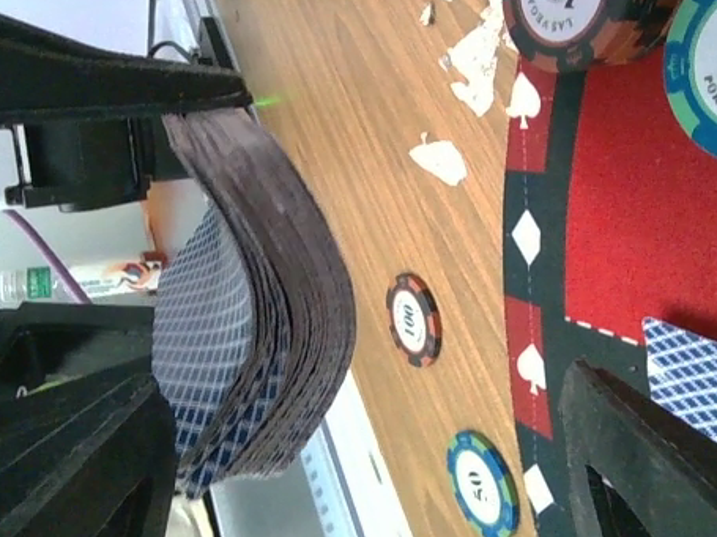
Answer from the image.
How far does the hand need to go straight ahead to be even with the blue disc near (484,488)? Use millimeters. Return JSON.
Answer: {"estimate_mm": 84}
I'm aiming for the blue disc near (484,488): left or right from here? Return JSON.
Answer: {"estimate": "right"}
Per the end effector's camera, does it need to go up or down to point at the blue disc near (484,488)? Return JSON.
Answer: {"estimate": "down"}
